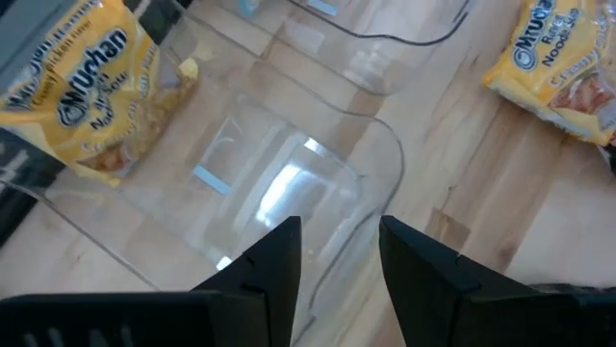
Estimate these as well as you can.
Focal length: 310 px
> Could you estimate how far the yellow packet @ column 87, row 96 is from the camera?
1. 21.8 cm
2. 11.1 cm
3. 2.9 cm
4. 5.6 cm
1
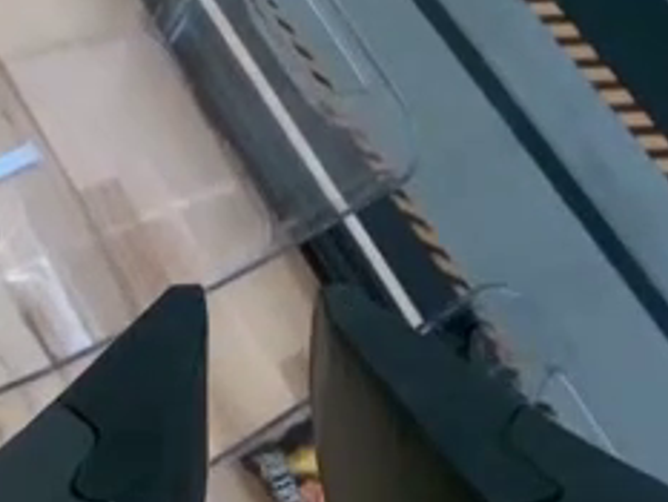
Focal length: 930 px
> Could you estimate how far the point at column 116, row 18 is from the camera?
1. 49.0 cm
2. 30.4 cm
1
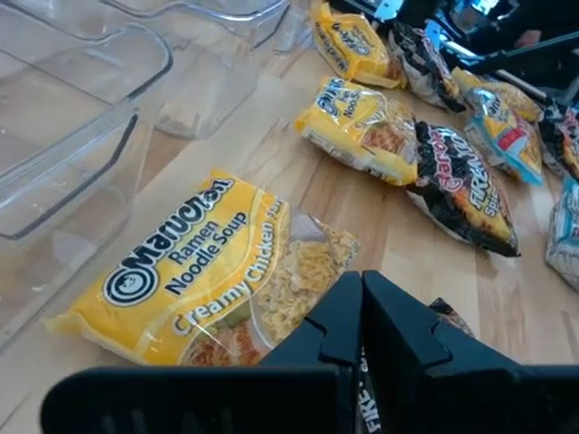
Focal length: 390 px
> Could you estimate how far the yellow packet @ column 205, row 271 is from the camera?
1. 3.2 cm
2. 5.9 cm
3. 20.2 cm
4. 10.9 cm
3
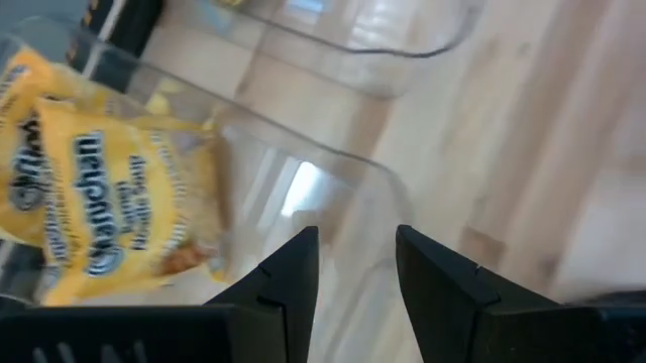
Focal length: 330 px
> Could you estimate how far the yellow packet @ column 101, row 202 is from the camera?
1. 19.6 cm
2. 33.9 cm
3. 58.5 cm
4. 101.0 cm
1
